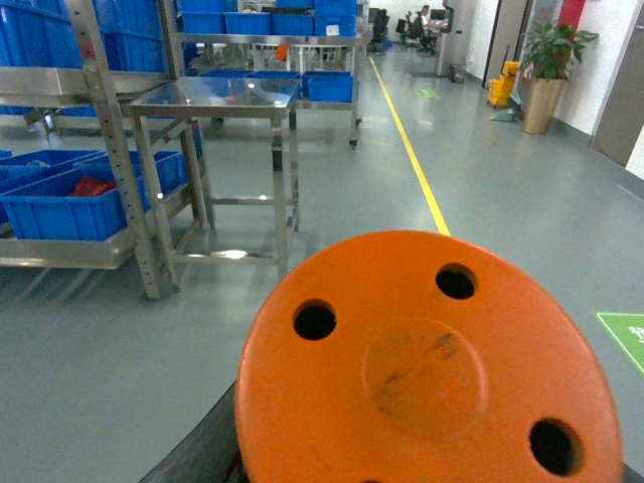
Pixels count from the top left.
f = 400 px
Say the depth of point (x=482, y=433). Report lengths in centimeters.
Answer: About 6.7cm.
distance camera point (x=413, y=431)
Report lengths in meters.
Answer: About 0.067m.
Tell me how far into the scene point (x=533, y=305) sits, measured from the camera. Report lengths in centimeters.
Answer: About 7.7cm.
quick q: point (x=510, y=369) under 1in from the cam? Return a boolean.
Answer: False
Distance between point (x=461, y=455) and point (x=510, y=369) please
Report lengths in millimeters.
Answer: About 18mm.
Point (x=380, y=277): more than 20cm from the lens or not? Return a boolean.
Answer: False
